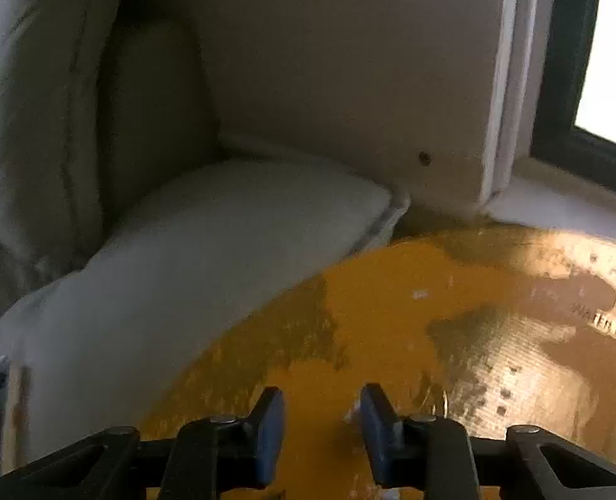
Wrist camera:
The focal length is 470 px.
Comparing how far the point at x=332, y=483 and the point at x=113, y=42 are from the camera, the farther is the point at x=113, y=42.
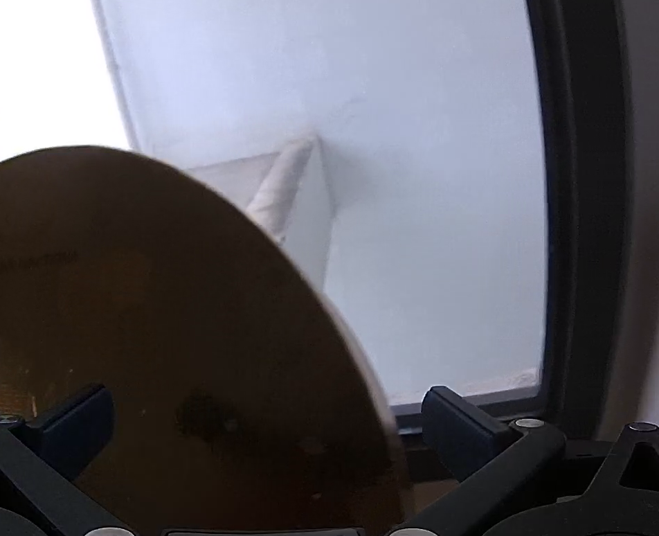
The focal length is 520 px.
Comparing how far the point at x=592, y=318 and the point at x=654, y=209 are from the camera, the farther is the point at x=592, y=318.
